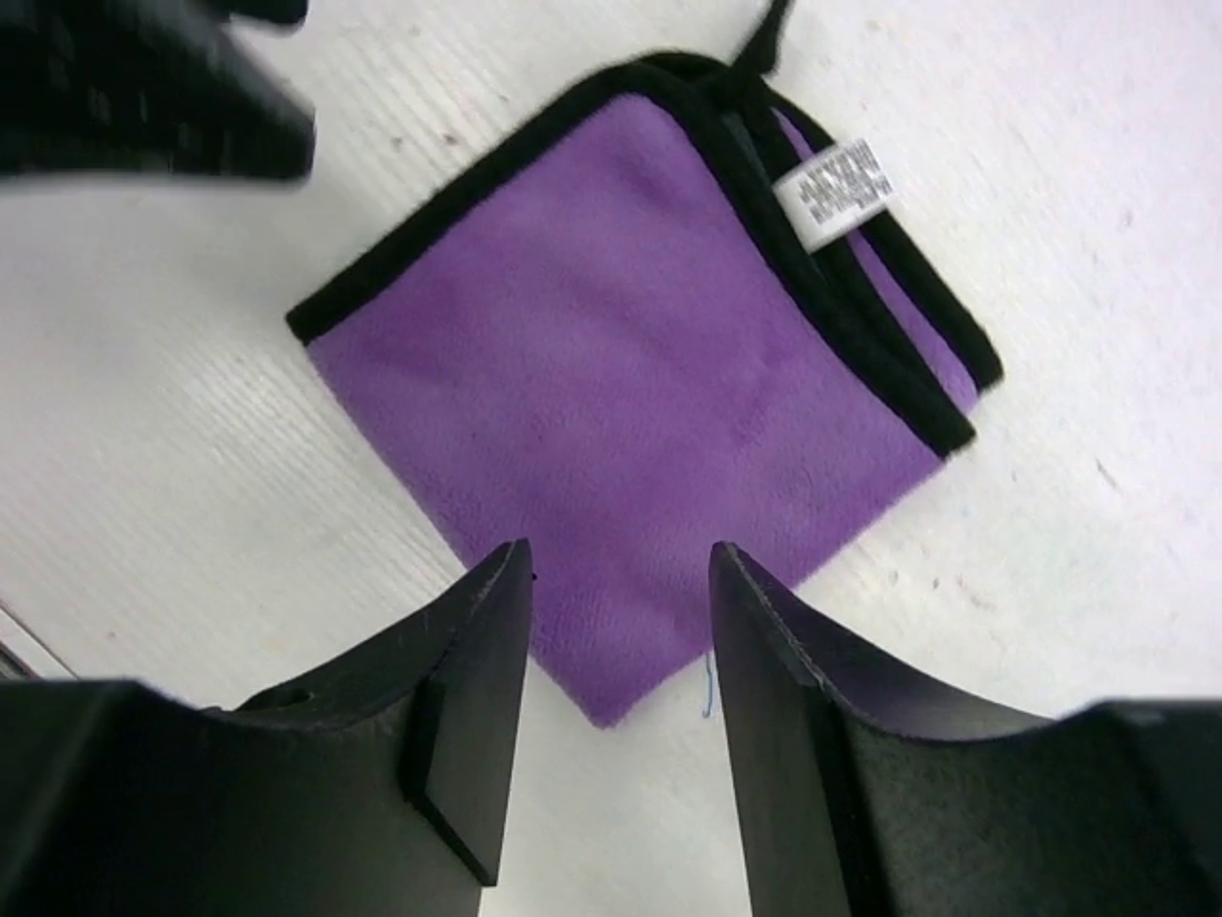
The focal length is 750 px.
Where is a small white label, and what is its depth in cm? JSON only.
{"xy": [837, 190], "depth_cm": 20.4}
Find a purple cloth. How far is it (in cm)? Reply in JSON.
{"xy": [592, 381], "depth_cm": 21.3}
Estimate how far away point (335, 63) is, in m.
0.217
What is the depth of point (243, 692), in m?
0.221
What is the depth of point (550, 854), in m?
0.230
